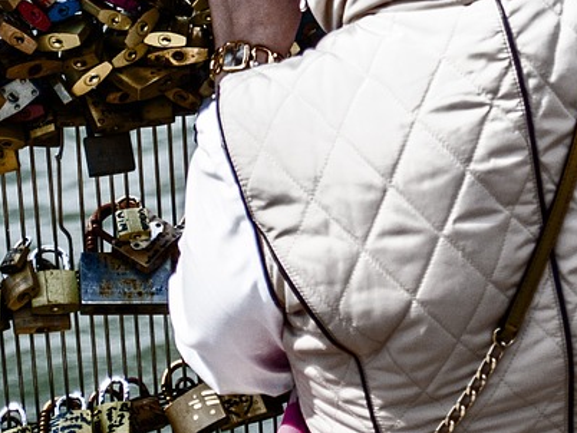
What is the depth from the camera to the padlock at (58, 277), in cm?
215.0
